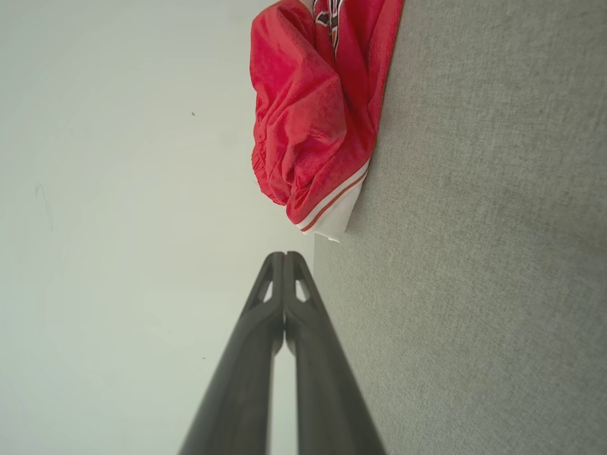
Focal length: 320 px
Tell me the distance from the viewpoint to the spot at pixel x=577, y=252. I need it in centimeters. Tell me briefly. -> 11.4 centimeters or so.
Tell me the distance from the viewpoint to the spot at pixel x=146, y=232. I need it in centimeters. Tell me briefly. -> 64.1 centimeters or so.
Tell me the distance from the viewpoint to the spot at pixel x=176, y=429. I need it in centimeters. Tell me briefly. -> 81.5 centimeters or so.
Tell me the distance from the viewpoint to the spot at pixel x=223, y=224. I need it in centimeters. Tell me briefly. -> 65.4 centimeters or so.
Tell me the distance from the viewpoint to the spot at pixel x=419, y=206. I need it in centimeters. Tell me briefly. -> 20.7 centimeters or so.
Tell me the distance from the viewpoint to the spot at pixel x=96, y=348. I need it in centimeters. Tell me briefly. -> 70.8 centimeters or so.
